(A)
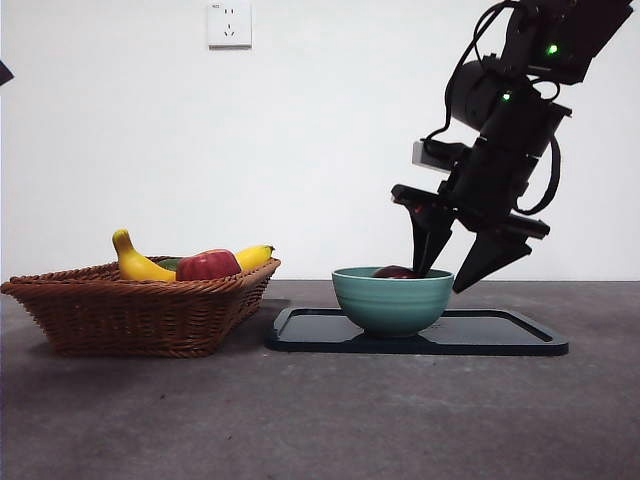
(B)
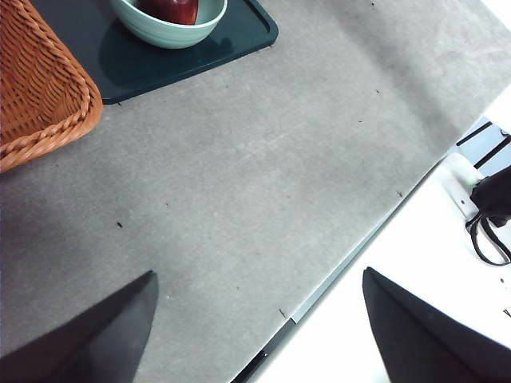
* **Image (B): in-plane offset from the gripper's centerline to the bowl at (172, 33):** 8.4 cm left and 9.1 cm up
